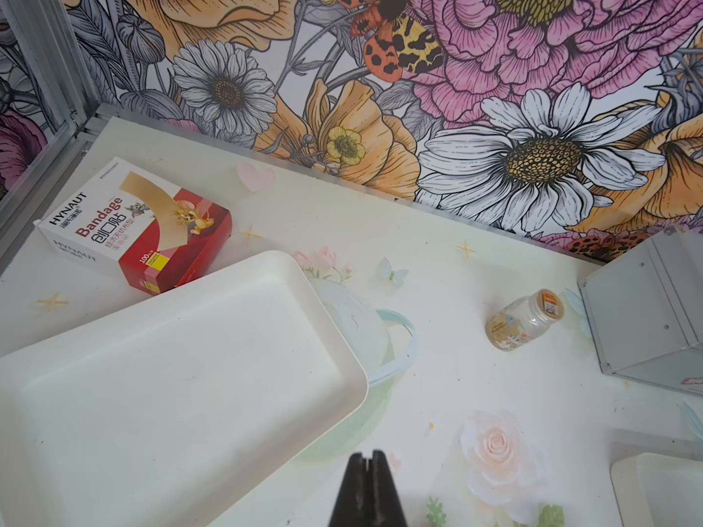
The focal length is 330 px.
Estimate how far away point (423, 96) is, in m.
0.429
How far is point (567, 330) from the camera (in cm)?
52.9
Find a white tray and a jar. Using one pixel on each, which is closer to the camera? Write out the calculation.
White tray: at (139, 419), depth ~ 29.5 cm
Jar: at (526, 318), depth ~ 41.4 cm
Compare the depths: 29.5 < 41.4
Answer: white tray
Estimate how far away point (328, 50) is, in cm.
39.5
